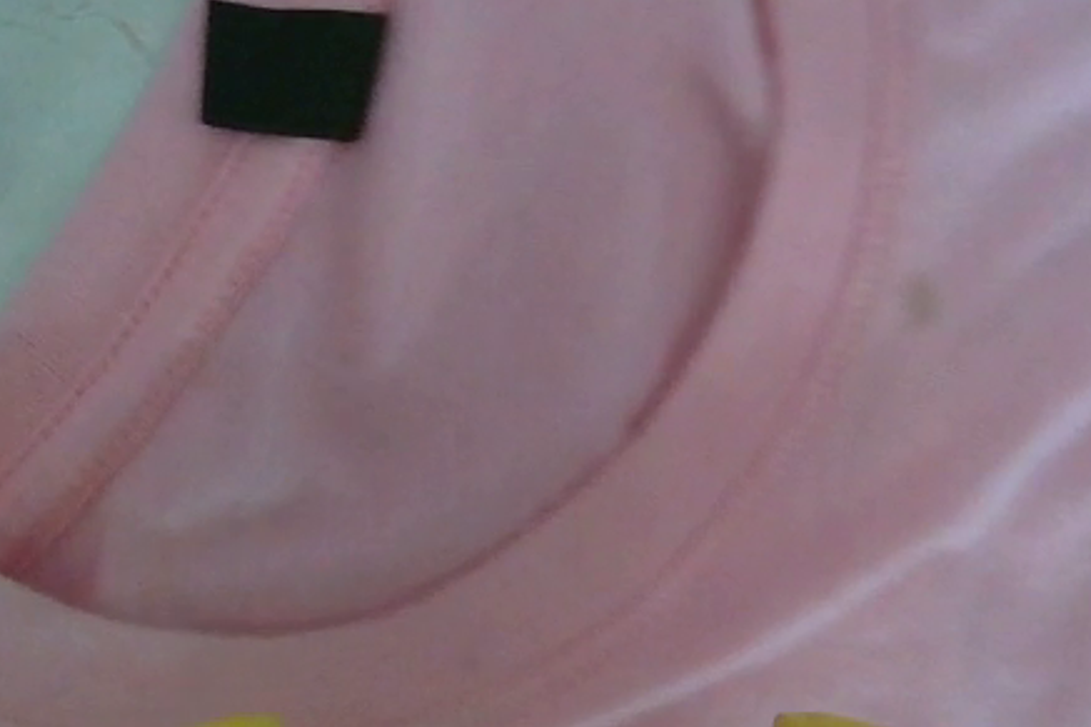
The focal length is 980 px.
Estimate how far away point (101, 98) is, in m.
0.12
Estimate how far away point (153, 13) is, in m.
0.12
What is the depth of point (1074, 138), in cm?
14.7
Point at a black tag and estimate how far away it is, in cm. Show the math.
Pixel: (293, 68)
Opposite edges: (204, 64), (375, 79)
Size in the image = √((375 - 204)² + (79 - 64)²) = 172 px
True size ≈ 2.1 cm
Distance from the camera = focal length · true size / size in the image = 980 · 2.1 / 172 = 12.0 cm
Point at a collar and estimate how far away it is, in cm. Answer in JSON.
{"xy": [835, 293], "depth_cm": 14.0}
